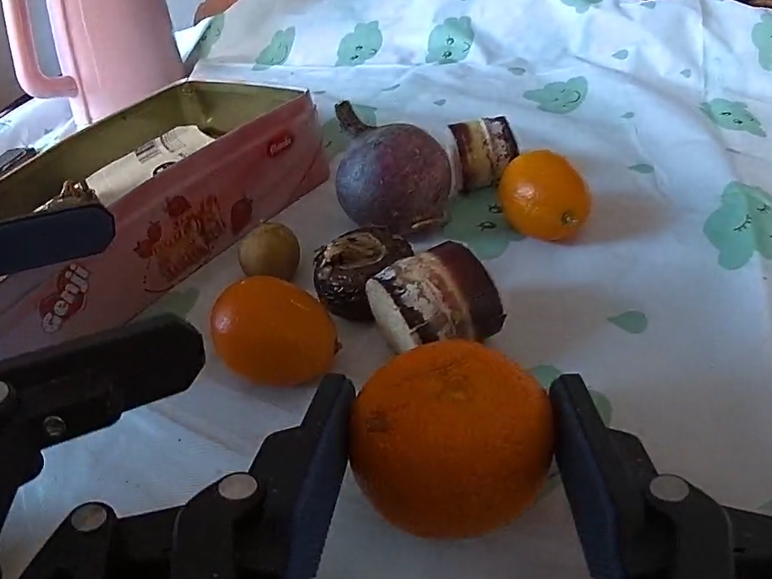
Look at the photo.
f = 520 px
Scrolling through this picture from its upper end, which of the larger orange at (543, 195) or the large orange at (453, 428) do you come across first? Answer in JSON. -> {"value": "the larger orange"}
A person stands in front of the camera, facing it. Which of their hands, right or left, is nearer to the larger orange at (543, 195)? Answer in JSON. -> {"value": "left"}
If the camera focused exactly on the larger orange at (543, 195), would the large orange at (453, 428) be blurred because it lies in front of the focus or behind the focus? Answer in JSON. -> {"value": "in front of the focus"}
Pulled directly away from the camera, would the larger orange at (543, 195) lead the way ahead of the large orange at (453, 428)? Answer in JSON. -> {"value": "yes"}
